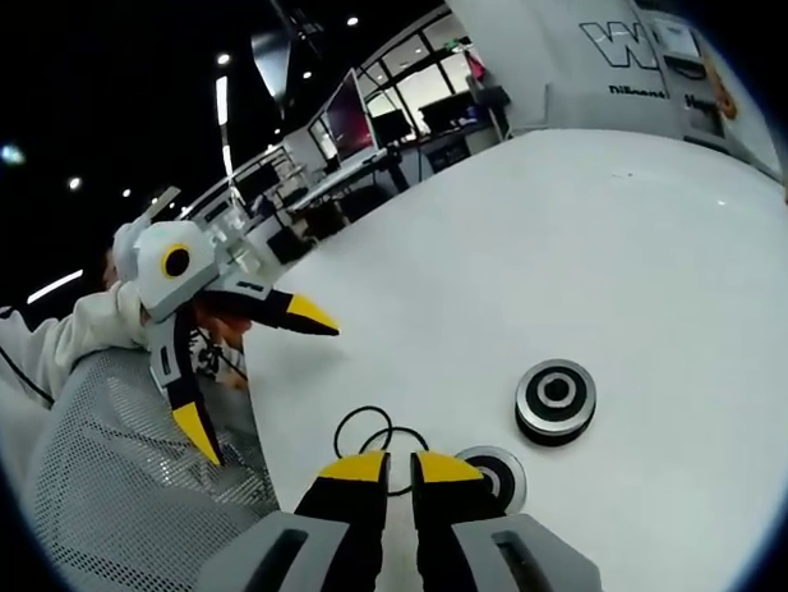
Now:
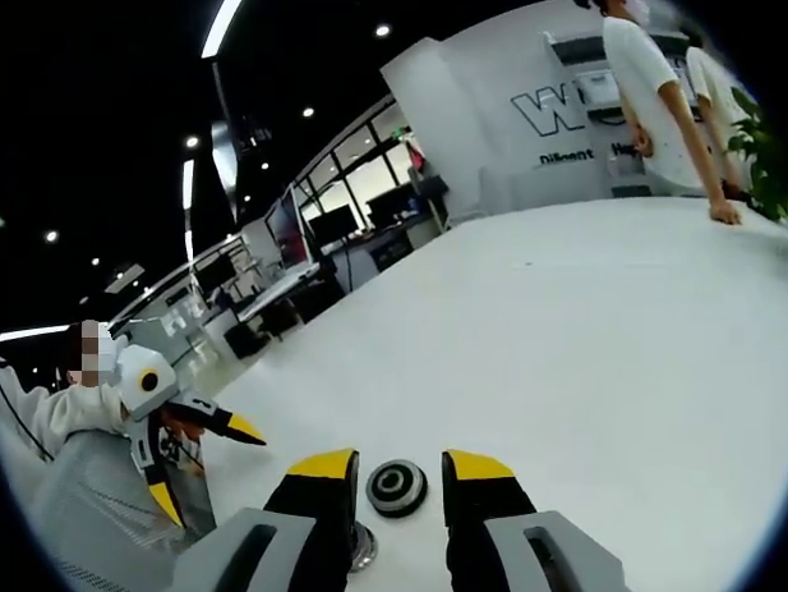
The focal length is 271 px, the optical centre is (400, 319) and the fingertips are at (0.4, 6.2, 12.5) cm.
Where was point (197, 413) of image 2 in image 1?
[243, 300]
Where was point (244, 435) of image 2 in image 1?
[308, 322]
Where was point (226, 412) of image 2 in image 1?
[284, 294]
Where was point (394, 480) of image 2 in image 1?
[560, 387]
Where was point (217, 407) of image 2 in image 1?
[272, 288]
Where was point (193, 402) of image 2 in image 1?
[238, 286]
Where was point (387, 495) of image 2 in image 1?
[547, 408]
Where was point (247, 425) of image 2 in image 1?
[312, 308]
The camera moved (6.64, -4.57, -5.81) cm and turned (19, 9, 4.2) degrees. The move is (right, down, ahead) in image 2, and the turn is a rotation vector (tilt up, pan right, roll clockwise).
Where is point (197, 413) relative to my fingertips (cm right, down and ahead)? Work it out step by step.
In image 1: (243, 300)
Lens distortion: too large to triangulate
Depth by eye ≈ 22.8 cm
Right of the camera ≈ -22.9 cm
Down from the camera ≈ 10.6 cm
From the fingertips = (right, down, depth) − fingertips = (-22.9, 10.6, 22.8) − (0.4, 6.2, 12.5) = (-23.3, 4.4, 10.3) cm
Between the fingers? no
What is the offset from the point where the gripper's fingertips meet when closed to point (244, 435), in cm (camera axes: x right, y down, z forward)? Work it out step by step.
In image 1: (308, 322)
Lens distortion: too large to triangulate
Depth by eye ≈ 24.0 cm
Right of the camera ≈ -17.0 cm
Down from the camera ≈ 12.6 cm
From the fingertips = (right, down, depth) − fingertips = (-17.0, 12.6, 24.0) − (0.4, 6.2, 12.5) = (-17.4, 6.4, 11.5) cm
Between the fingers? no
